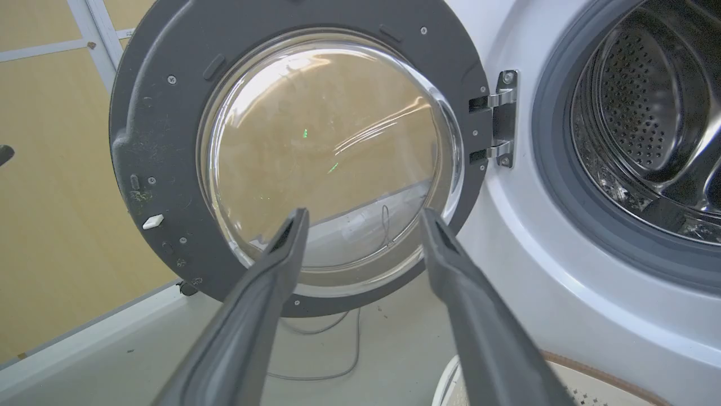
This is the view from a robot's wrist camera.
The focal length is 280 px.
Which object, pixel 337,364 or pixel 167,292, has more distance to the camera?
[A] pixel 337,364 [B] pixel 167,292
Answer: B
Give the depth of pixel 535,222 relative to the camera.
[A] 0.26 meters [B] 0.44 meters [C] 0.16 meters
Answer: B
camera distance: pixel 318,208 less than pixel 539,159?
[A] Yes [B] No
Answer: A
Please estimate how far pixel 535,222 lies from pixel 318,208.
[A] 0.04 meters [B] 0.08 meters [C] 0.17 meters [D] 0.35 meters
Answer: D
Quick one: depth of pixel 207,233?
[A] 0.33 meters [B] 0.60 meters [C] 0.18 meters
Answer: A
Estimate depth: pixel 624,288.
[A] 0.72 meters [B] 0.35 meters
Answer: B
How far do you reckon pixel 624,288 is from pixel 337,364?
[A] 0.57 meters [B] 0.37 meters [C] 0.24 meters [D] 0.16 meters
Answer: A
